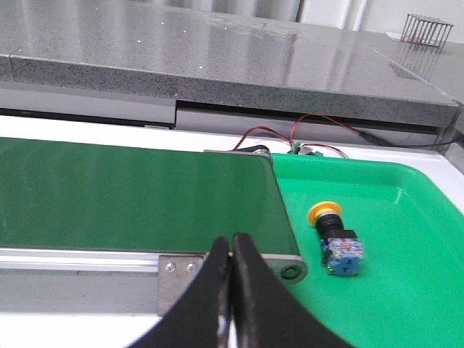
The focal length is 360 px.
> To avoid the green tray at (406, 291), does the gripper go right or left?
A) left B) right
A) left
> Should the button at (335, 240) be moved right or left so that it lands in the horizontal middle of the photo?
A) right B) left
B) left
